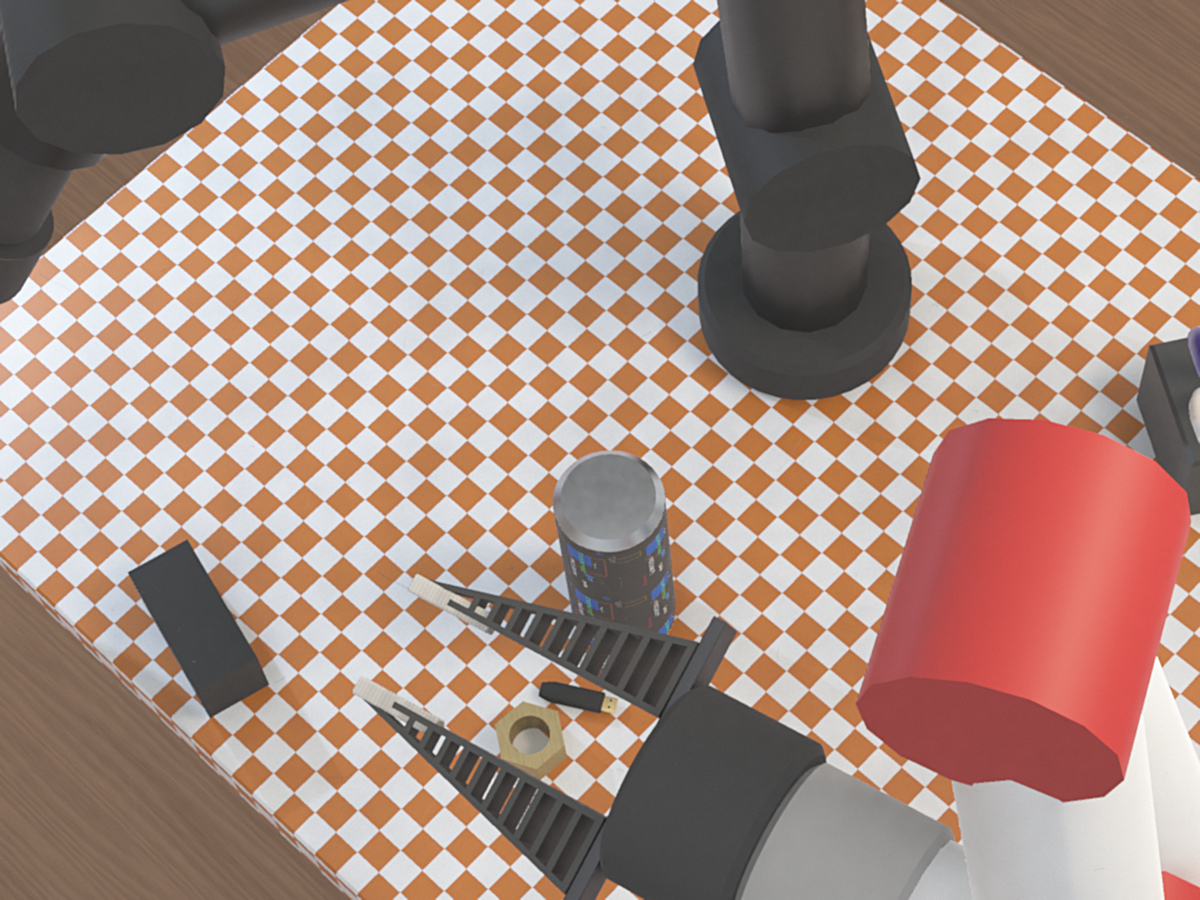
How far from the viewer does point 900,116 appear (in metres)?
1.512

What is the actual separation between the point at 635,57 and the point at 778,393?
0.785ft

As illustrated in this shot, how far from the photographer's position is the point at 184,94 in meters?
1.115

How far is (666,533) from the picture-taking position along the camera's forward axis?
4.220ft

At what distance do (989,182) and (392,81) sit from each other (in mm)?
345

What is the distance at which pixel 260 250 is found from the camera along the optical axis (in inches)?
59.00

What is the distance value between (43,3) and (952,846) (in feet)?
1.600

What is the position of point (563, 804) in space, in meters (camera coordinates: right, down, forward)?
(-0.014, 0.135, 1.026)

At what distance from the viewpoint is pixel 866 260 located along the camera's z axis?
54.87 inches

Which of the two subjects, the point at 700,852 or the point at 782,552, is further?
the point at 782,552

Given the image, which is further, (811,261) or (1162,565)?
(811,261)

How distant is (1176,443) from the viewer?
1353 mm

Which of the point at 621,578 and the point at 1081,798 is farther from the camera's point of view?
the point at 621,578

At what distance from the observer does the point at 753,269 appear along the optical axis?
1.382m

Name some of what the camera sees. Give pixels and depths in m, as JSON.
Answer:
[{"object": "can", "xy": [616, 541], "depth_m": 1.254}, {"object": "block", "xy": [199, 628], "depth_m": 1.354}]

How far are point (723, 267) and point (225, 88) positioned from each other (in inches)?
52.42

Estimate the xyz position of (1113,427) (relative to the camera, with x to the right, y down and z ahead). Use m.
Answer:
(0.270, -0.012, 1.413)

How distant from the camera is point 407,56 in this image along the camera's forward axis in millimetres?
1553
